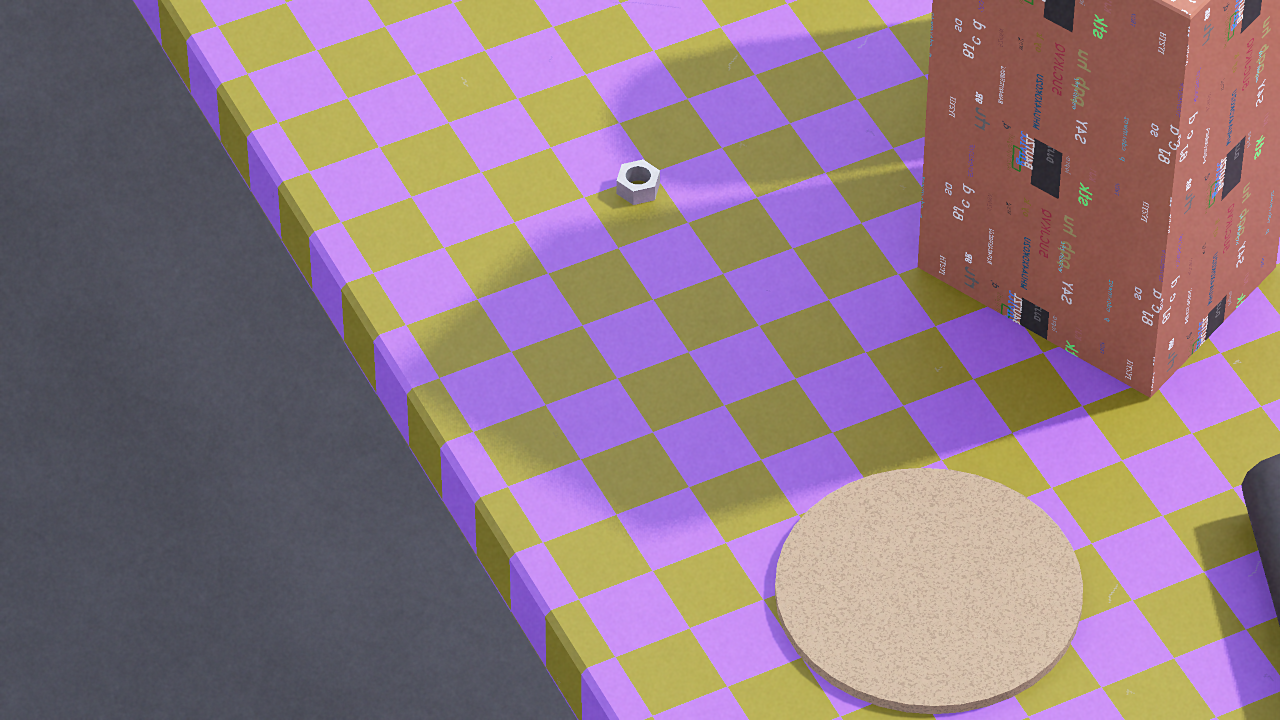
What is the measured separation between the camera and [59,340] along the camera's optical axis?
269.4cm

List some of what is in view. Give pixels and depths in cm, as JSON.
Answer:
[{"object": "nut", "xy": [636, 174], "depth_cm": 177.9}]

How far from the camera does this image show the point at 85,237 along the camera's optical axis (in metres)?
2.74

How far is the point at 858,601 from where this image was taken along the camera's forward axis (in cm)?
165.7

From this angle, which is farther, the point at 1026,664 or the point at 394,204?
the point at 394,204

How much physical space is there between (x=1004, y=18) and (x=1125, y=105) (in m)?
0.05

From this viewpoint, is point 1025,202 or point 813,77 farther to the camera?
point 813,77

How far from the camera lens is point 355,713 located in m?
2.54

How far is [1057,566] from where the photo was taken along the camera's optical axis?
65.60 inches

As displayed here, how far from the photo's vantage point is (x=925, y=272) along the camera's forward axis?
1754 mm

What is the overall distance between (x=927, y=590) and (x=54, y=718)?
3.124ft

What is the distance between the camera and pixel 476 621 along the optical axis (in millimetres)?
2574

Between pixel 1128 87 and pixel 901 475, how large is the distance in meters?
0.15

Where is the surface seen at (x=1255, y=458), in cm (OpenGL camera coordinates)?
(19.3, -3.1, -170.1)

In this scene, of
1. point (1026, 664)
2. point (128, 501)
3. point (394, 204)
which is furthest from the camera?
point (128, 501)

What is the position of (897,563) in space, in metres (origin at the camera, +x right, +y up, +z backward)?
(0.079, -0.063, -1.667)

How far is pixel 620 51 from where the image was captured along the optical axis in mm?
1821

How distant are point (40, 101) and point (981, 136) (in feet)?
3.91
